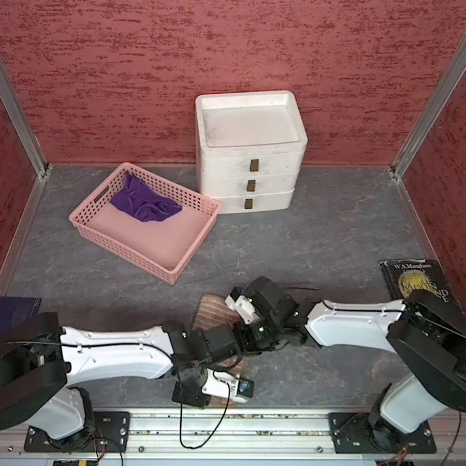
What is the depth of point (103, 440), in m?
0.740
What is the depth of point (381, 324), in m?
0.514
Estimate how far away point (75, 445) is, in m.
0.654
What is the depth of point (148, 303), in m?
0.933
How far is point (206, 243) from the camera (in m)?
1.049
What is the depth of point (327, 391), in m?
0.809
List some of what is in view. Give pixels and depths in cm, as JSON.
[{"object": "purple dishcloth", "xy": [137, 200], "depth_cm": 110.0}, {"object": "dark blue book", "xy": [18, 311], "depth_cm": 91.0}, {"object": "pink plastic basket", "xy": [164, 248], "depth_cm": 103.9}, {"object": "white three-drawer organizer", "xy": [248, 169], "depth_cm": 97.7}]
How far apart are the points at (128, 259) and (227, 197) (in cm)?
31.8
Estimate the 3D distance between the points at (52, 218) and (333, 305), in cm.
82.5
